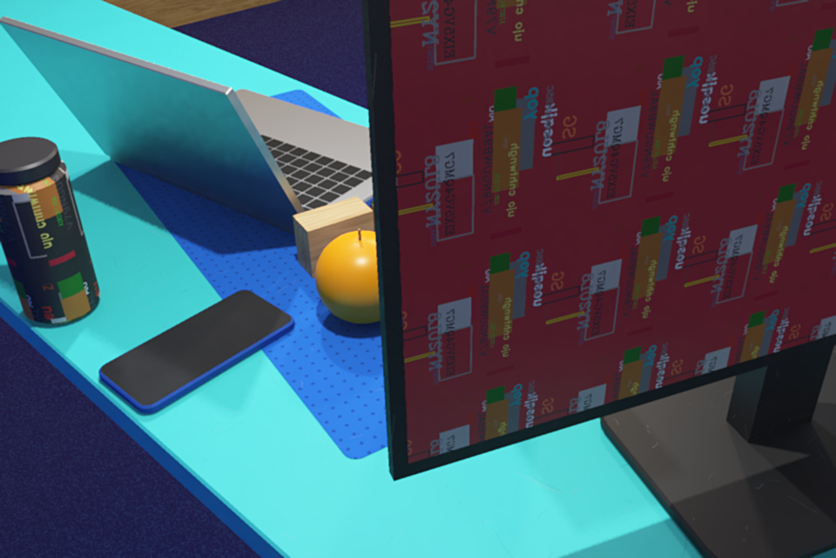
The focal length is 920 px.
In terms of depth, which comes first from the camera: the jar located at (43, 233) or the spot at pixel (557, 399)?
The spot at pixel (557, 399).
How far is the phone located at (195, 350) located from the jar located at (43, 233)?
0.153 m.
Looking at this photo, what's the depth of the phone located at (195, 350)?
0.745 m.
Which one is closer up, the laptop located at (204, 131) or the spot at pixel (140, 518)?
The laptop located at (204, 131).
